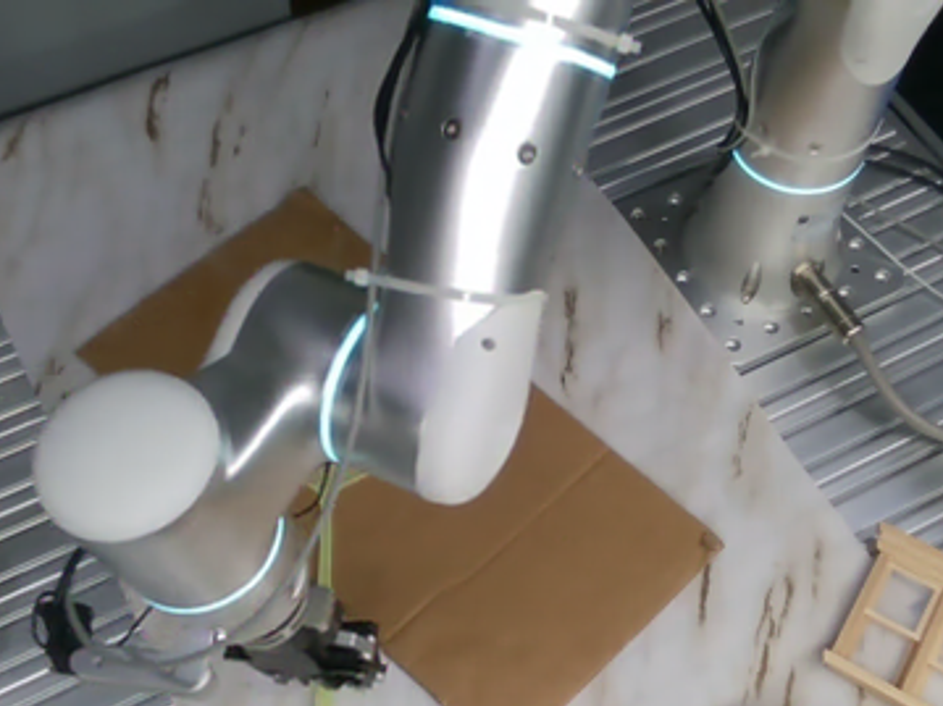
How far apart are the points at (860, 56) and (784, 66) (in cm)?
7.0
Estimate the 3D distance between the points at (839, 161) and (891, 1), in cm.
18.6
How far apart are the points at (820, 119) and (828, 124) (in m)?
0.009
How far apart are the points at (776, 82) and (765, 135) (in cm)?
5.3
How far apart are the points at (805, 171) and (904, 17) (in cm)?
17.3
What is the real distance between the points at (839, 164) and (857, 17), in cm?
17.8
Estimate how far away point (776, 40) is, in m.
0.989
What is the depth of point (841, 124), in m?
1.006
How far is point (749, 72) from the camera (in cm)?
103.5
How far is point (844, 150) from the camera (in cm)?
103.8
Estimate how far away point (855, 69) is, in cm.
94.8
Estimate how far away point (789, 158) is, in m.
1.046
